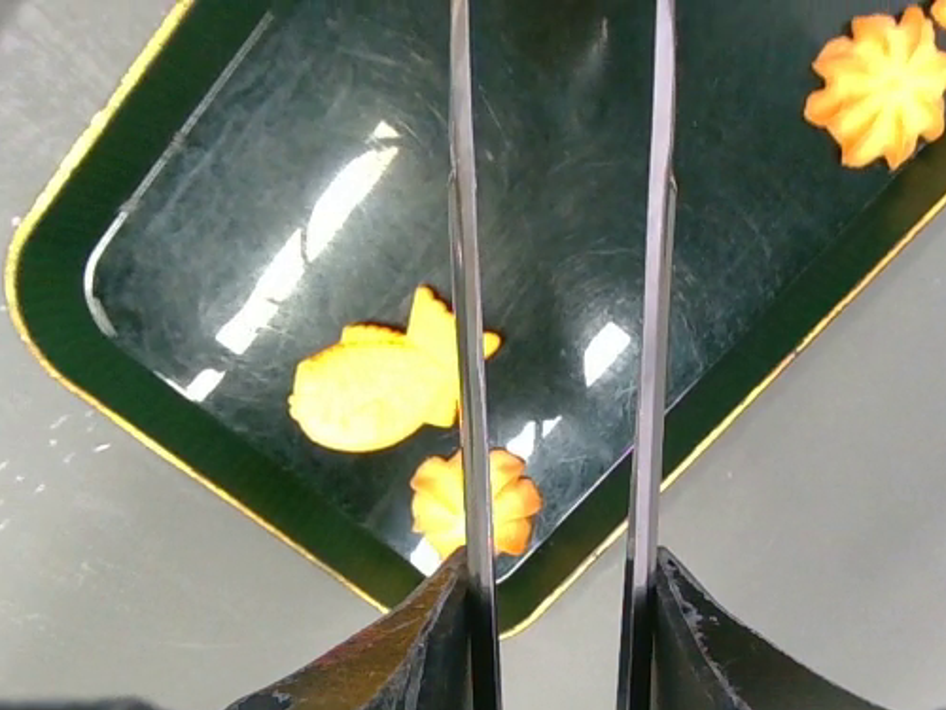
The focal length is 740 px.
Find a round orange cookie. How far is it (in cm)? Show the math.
Location: (880, 103)
Opposite edges: (838, 38), (931, 141)
Apparent size = √((931 − 838)² + (141 − 38)²) = 139 px
True size ≈ 4.2 cm
Depth = focal length × true size ÷ apparent size = 740 × 4.2 ÷ 139 = 22.4 cm
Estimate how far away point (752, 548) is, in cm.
27.2
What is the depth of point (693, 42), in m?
0.211
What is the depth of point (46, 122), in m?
0.206
